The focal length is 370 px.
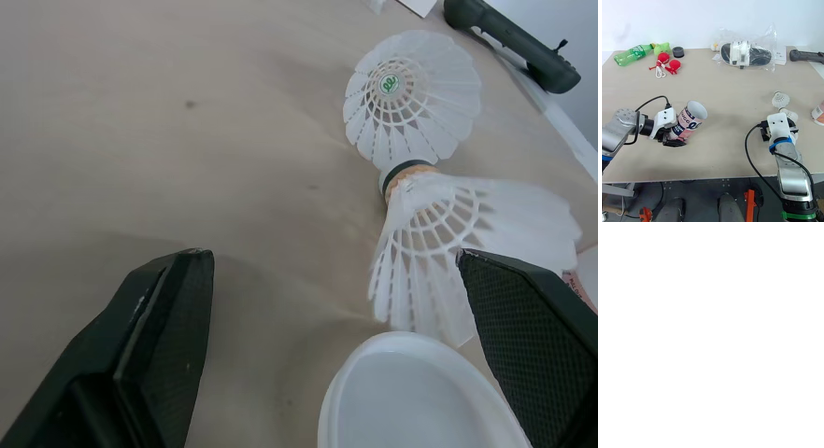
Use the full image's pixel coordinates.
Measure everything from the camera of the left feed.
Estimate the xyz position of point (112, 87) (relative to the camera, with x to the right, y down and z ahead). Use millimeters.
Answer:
(-66, -48, 126)

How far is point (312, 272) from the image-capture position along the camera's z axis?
4.74 inches

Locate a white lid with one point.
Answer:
(411,396)

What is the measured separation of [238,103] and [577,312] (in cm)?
13.5

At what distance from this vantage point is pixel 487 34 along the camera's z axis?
1.530 feet

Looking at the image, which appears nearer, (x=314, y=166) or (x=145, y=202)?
(x=145, y=202)

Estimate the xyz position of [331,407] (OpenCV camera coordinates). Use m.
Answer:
(0.007, 0.046, 0.092)

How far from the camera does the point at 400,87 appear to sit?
0.175 m

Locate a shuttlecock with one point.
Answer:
[467, 243]

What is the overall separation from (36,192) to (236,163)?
2.39 inches

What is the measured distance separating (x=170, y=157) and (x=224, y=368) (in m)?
0.069

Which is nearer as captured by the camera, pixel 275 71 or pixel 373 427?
pixel 373 427

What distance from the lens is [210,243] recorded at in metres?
0.107

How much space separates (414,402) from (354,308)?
33 mm

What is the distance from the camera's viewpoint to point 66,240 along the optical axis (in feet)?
0.292

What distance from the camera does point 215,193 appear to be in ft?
0.389

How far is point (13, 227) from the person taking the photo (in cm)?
8.5

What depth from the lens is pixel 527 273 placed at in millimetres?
74

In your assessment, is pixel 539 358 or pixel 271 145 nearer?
pixel 539 358
